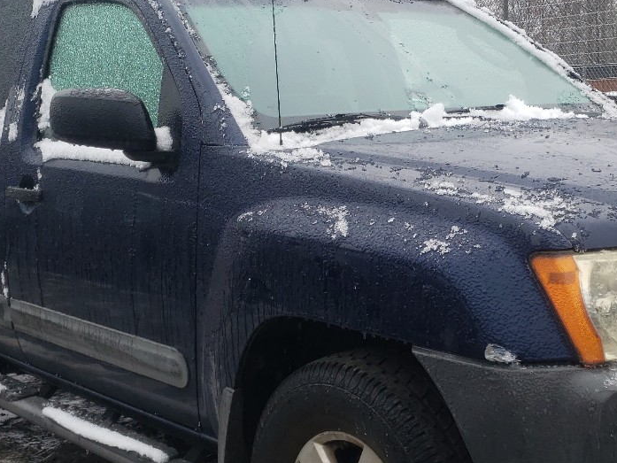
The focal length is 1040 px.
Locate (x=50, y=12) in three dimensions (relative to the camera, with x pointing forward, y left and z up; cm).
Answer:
(371, 87, 74)

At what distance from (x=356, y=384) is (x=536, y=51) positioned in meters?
2.08

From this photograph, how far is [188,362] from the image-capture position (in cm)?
289

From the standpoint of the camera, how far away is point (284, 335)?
2622 millimetres

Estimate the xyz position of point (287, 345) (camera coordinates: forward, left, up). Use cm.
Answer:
(265, 5, -29)

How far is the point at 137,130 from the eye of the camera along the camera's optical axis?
2.83 meters

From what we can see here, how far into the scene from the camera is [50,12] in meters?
3.71

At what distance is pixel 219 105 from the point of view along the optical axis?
2.83 metres

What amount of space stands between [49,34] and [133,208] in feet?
3.18

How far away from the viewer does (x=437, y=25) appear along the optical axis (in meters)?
3.63

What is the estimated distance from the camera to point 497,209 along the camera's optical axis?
2.09 meters

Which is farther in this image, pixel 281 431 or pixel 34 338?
pixel 34 338

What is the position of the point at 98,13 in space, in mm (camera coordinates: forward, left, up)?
(3436, 659, 689)

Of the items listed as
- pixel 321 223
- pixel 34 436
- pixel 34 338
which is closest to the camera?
pixel 321 223

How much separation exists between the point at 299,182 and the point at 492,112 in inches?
35.9

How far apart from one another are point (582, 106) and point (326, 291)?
61.2 inches

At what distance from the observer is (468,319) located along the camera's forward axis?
2016 millimetres

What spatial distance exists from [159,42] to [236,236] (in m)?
0.74

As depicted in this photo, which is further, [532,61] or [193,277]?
[532,61]

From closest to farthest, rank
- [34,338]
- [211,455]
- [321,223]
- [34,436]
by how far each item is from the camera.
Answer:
1. [321,223]
2. [211,455]
3. [34,338]
4. [34,436]

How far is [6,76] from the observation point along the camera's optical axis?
3.91m

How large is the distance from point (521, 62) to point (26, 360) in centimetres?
206
